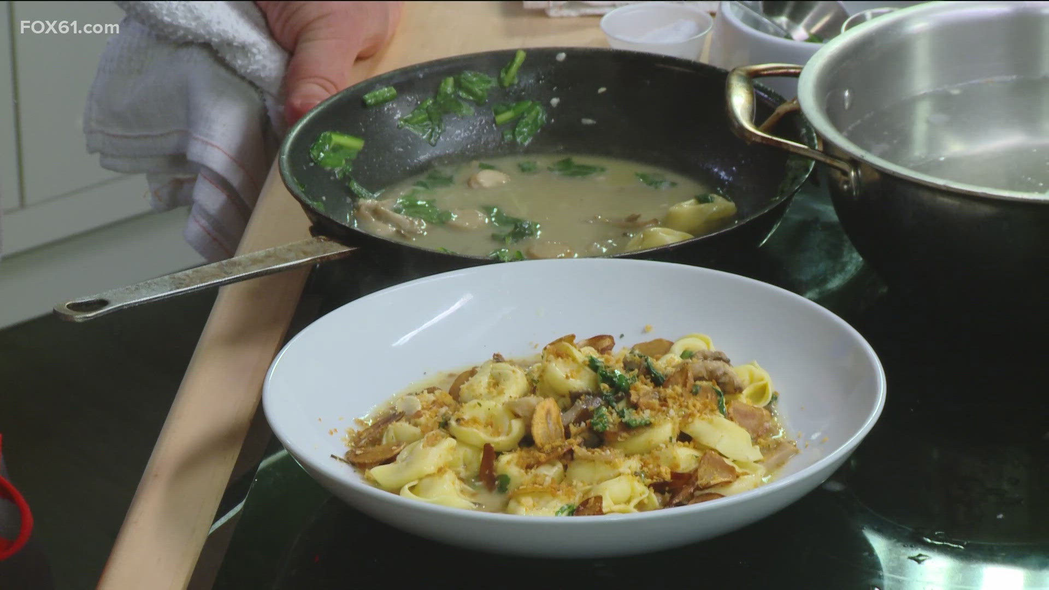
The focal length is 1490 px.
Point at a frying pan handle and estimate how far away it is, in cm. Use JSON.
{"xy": [204, 278], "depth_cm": 65.0}
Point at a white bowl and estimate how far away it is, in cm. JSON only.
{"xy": [539, 317], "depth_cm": 66.7}
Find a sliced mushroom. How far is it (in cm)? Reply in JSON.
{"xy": [390, 216], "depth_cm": 78.7}
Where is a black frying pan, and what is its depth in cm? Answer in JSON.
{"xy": [621, 116], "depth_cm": 86.9}
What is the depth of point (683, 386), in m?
0.603
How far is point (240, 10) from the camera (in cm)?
98.5
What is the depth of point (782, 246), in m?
0.749
